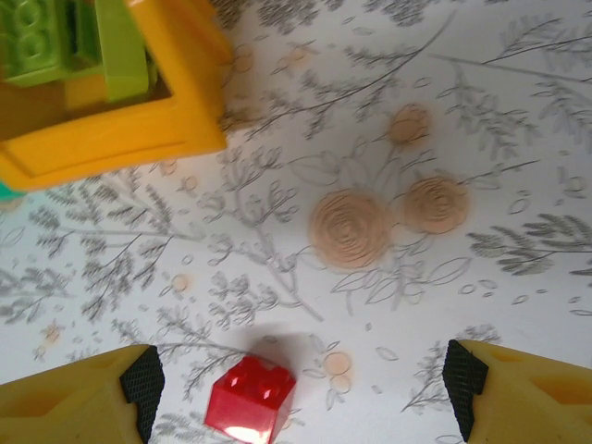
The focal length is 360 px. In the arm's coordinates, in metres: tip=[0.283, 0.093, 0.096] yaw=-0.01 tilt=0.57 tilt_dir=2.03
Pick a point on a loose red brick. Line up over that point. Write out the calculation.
Loose red brick: pixel (250, 412)
Where the gripper would land: (349, 305)
Error right in the picture ≈ -0.040 m
Error up in the picture ≈ -0.041 m
Picture right, in the arm's axes = (cos(yaw), sin(yaw)) = (cos(-0.01), sin(-0.01)) = (1.000, -0.010)
Picture up, in the arm's axes = (-sin(yaw), cos(yaw)) = (0.010, 1.000)
Move = error right × picture right + error up × picture up = -0.040 × (1.000, -0.010) + (-0.041) × (0.010, 1.000) = (-0.040, -0.041) m
Goal = tip + move = (0.283, 0.093) + (-0.040, -0.041) = (0.243, 0.052) m
Length of the move = √((-0.040)² + (-0.041)²) = 0.057 m
Already lined up (within 0.02 m)? 0.057 ≥ 0.02, so no
